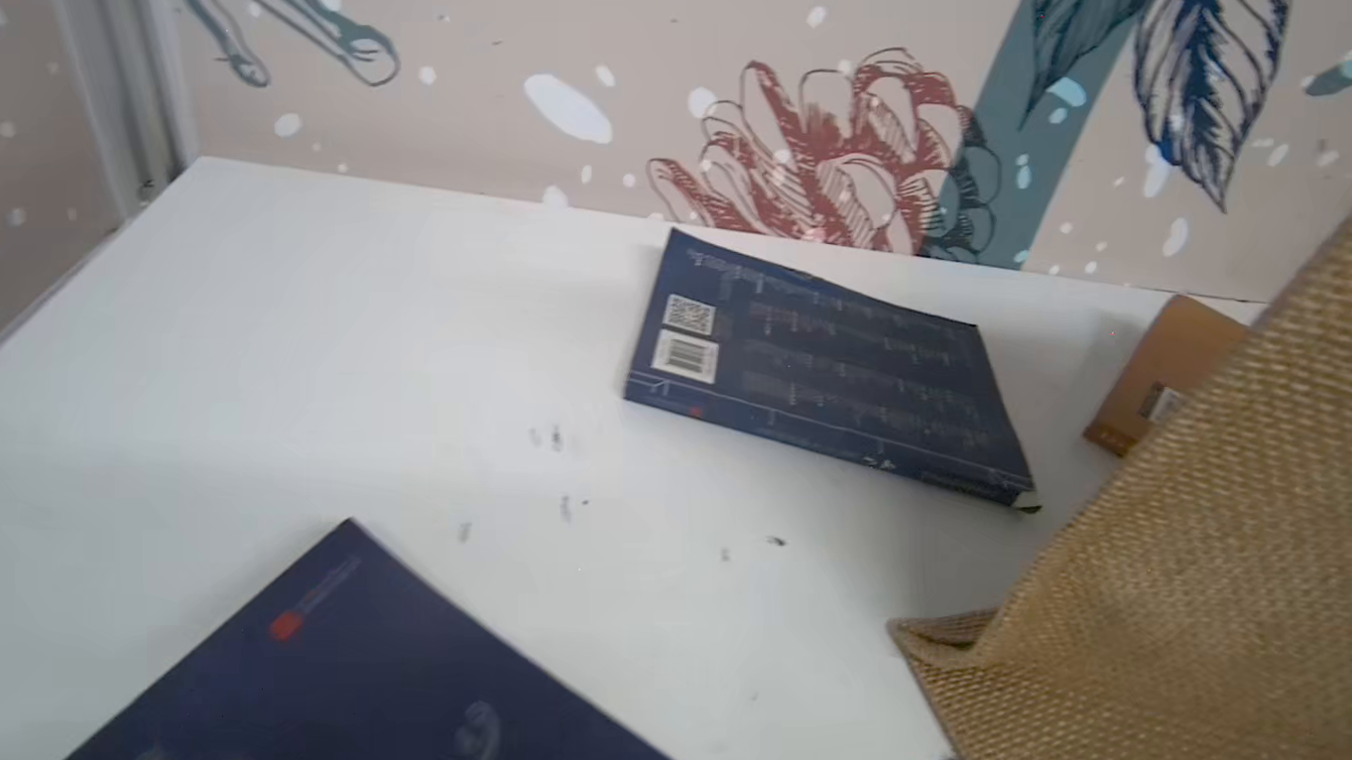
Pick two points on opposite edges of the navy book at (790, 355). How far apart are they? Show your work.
True size ≈ 18.5 cm
Edges: (646, 313), (1009, 420)
Apparent size = √((1009 - 646)² + (420 - 313)²) = 378 px
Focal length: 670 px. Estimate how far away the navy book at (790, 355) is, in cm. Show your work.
Distance = focal length × true size / apparent size = 670 × 18.5 / 378 = 32.8 cm
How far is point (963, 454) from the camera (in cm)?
30.4
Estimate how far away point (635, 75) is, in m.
0.44
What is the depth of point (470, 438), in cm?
28.2
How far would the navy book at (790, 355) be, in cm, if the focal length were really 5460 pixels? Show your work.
Distance = focal length × true size / apparent size = 5460 × 18.5 / 378 = 267.2 cm
